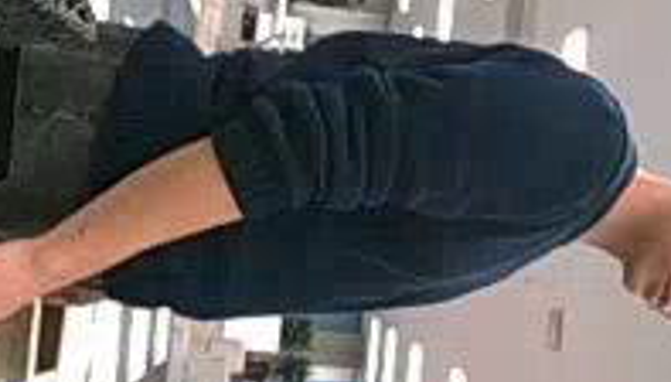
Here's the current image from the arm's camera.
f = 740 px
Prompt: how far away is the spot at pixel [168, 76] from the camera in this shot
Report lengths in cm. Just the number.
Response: 76.8

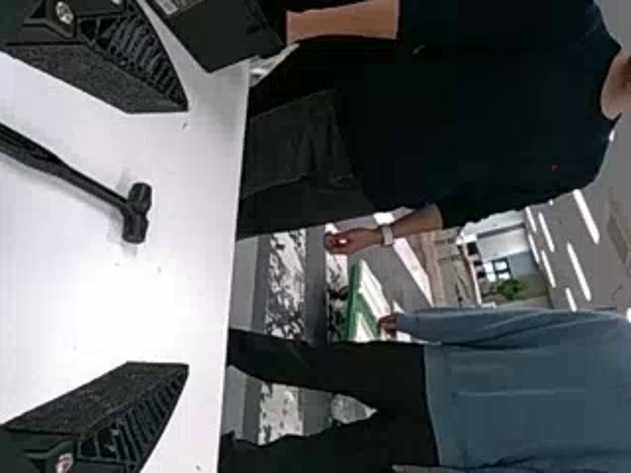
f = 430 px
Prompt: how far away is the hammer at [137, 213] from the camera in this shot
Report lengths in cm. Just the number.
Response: 48.6

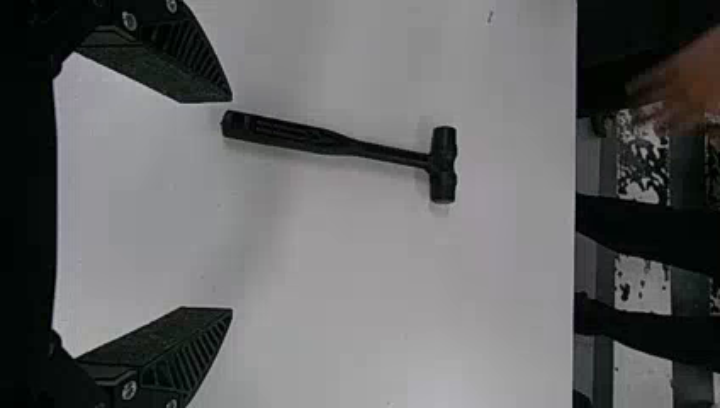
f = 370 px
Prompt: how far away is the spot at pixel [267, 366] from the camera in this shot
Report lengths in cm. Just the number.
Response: 27.0

